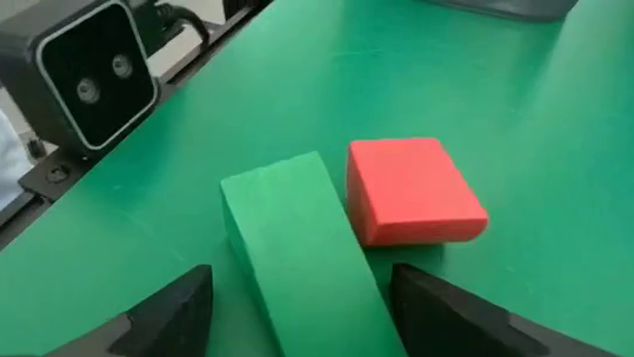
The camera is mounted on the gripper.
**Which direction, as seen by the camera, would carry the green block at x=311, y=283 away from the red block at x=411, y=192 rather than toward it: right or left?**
Left

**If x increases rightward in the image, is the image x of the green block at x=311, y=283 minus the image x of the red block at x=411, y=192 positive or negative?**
Negative

